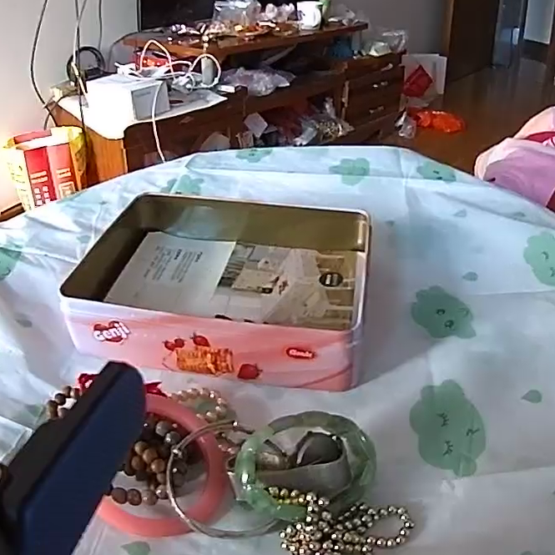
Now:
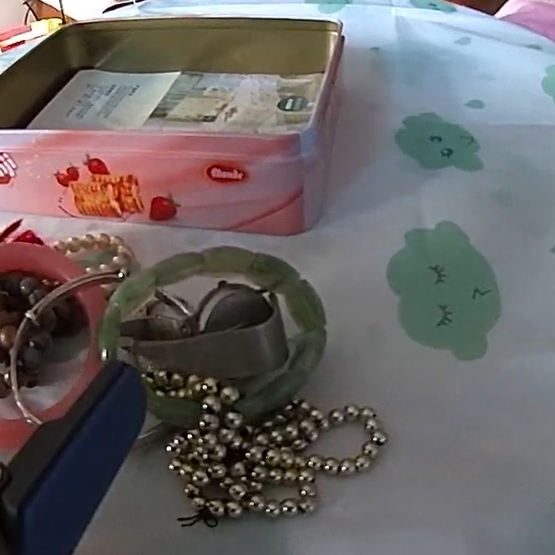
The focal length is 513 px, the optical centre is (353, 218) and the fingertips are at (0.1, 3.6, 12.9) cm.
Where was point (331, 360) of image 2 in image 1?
[379, 479]
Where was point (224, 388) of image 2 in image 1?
[320, 498]
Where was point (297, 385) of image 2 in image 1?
[359, 495]
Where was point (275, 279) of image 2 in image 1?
[343, 429]
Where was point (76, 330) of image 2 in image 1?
[197, 459]
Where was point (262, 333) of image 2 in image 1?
[338, 465]
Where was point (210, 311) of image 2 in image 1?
[304, 451]
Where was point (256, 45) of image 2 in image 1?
[299, 226]
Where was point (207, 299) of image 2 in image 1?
[301, 443]
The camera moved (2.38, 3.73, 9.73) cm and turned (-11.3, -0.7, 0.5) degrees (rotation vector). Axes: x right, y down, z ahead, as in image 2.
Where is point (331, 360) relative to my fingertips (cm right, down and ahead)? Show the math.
In image 1: (379, 479)
Lens distortion: too large to triangulate
Estimated depth ≈ 16.8 cm
Right of the camera ≈ -0.7 cm
Down from the camera ≈ 4.8 cm
Offset = (right, down, depth) − fingertips = (-0.7, 4.8, 16.8) − (0.1, 3.6, 12.9) = (-0.8, 1.2, 3.9) cm
Would the fingertips close on that exact spot? no
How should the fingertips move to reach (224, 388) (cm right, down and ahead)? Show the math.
In image 1: (320, 498)
Lens distortion: large, but it mostly cancels out here
Without the rotation = (320, 498) rotated by (11.3, 0.7, -0.5) degrees = (331, 378)
Parallax in x = 331 − 224 = 107 px
Pixels from centre = 331 − 353 = -22 px
Depth = (focal length × move right − pixels from centre × move ahead) ÷ parallax = (513 × 2.38 − (-22) × 9.73) ÷ 107 = (1220.94 − (-214.06)) ÷ 107 = 1435 ÷ 107 = 13.4 cm
Right of the camera ≈ -3.6 cm
Down from the camera ≈ 4.7 cm
Offset = (right, down, depth) − fingertips = (-3.6, 4.7, 13.4) − (0.1, 3.6, 12.9) = (-3.7, 1.1, 0.5) cm
Would the fingertips close on that exact spot? maybe
